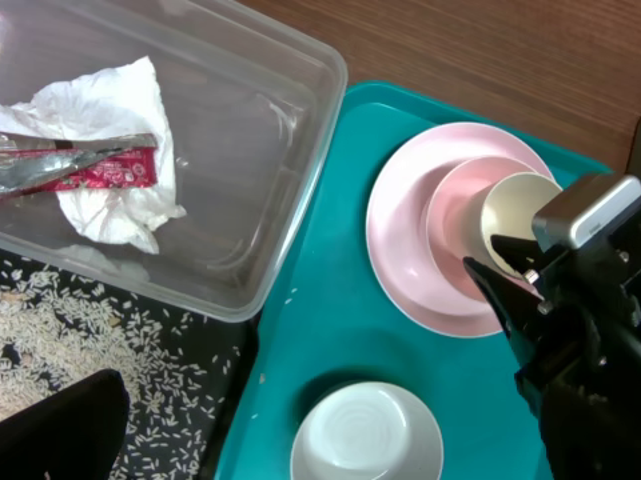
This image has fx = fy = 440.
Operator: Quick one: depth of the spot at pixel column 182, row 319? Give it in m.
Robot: 0.360 meters
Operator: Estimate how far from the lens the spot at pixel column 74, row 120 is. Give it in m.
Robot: 0.321 meters
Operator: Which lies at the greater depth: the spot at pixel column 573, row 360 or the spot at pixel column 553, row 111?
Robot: The spot at pixel column 553, row 111
